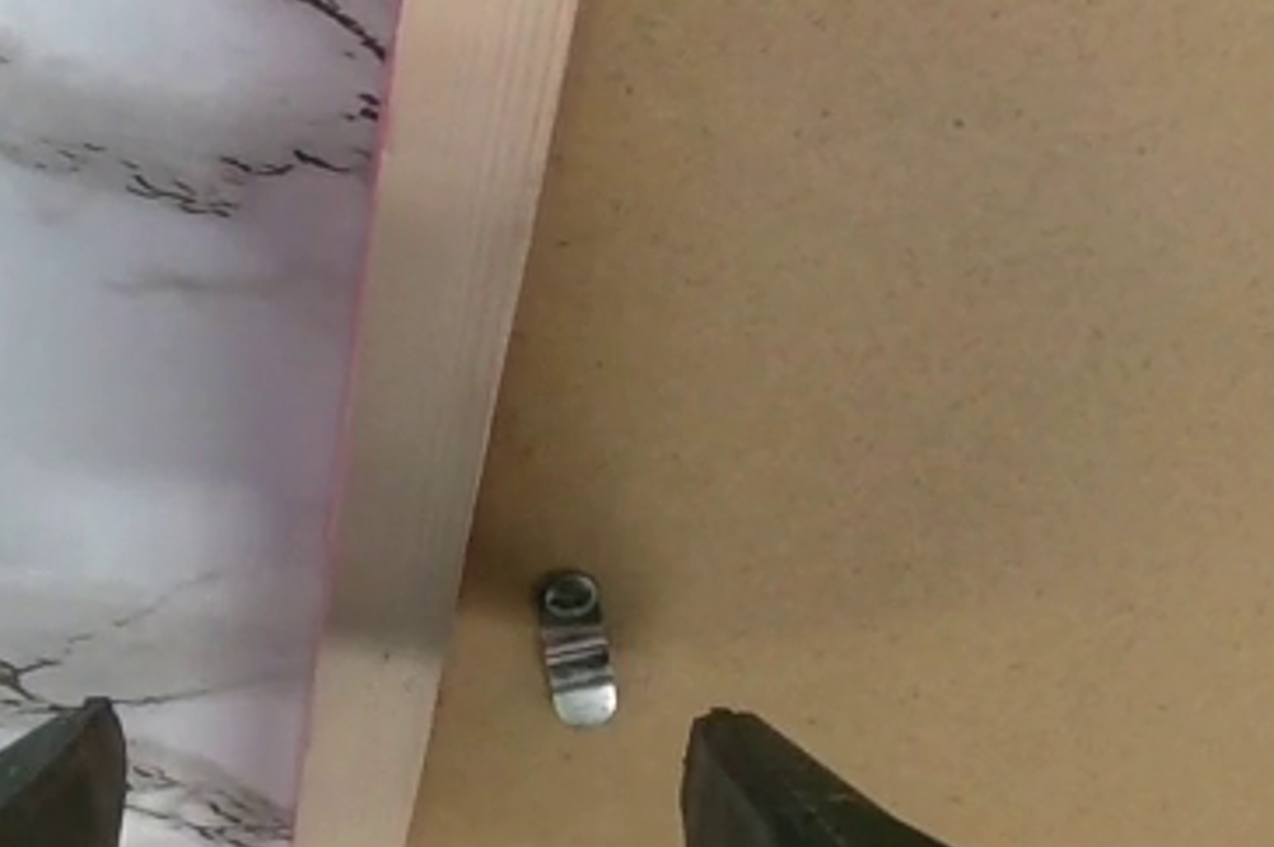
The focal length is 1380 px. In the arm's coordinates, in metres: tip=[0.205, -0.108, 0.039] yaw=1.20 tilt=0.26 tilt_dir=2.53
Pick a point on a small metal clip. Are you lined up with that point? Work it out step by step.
Small metal clip: at (572, 652)
Going straight down, the gripper lands at: (407, 623)
Error right in the picture ≈ 0.020 m
Error up in the picture ≈ -0.007 m
Picture right, in the arm's axes = (cos(yaw), sin(yaw)) = (cos(1.20), sin(1.20)) = (0.362, 0.932)
Picture up, in the arm's axes = (-sin(yaw), cos(yaw)) = (-0.932, 0.362)
Move = error right × picture right + error up × picture up = 0.020 × (0.362, 0.932) + (-0.007) × (-0.932, 0.362) = (0.014, 0.016) m
Goal = tip + move = (0.205, -0.108) + (0.014, 0.016) = (0.219, -0.092) m
Distance to move = √(0.014² + 0.016²) = 0.021 m
Lined up (within 0.02 m)? 0.021 ≥ 0.02, so no
